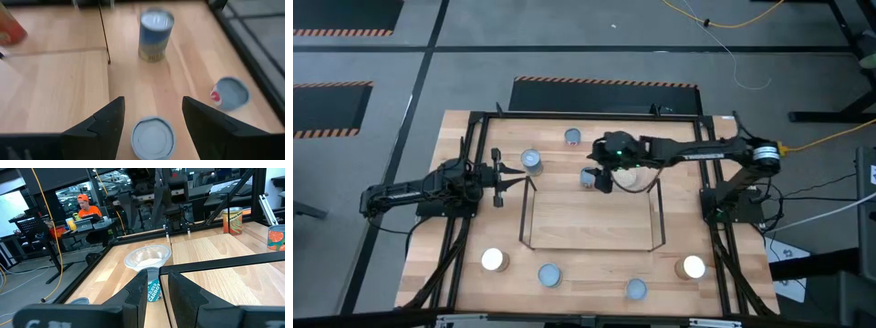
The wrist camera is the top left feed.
[request] How far does the hand need to go straight ahead to be even with the pale lid located at [153, 138]?
[A] 13 cm [B] 7 cm [C] 23 cm [D] 42 cm
[reply] B
[request] To aim straight at the pale lid located at [153, 138], how far up or down in the tool frame should the gripper travel?
[A] up by 10 cm [B] down by 10 cm
[reply] B
